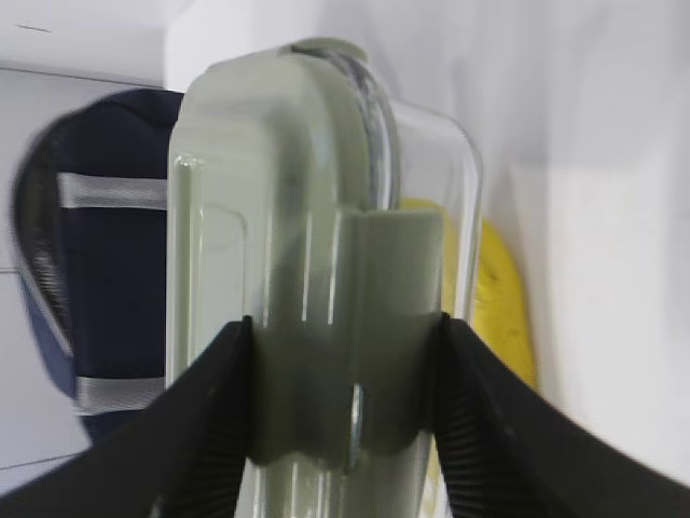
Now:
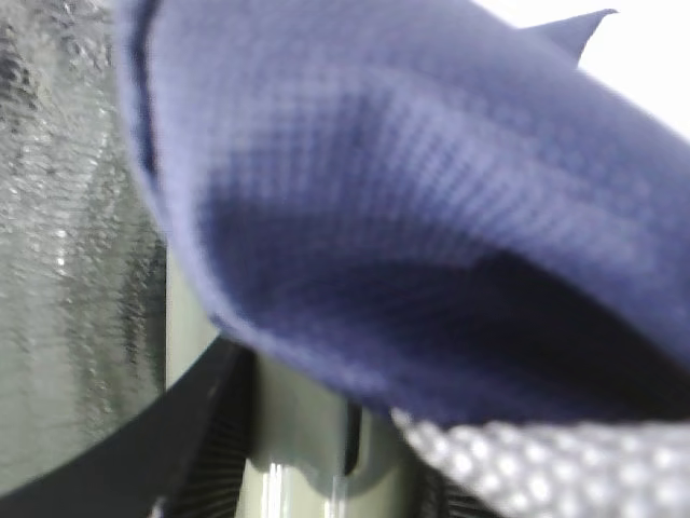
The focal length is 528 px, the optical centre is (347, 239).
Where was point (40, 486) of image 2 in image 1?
on the gripper
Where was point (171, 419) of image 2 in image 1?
on the gripper
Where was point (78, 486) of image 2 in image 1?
on the gripper
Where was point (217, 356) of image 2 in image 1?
on the gripper
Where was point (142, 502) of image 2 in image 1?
on the gripper
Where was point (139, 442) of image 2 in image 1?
on the gripper
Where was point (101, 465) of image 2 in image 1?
on the gripper
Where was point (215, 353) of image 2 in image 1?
on the gripper
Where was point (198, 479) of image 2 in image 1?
on the gripper
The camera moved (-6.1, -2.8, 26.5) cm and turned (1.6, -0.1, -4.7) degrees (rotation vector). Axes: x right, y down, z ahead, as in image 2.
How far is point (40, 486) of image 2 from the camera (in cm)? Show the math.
Match in image 1: it moves with the camera, so can't triangulate
Depth ≈ 6.2 cm
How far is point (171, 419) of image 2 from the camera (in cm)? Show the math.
Match in image 1: it moves with the camera, so can't triangulate
Depth ≈ 7.8 cm
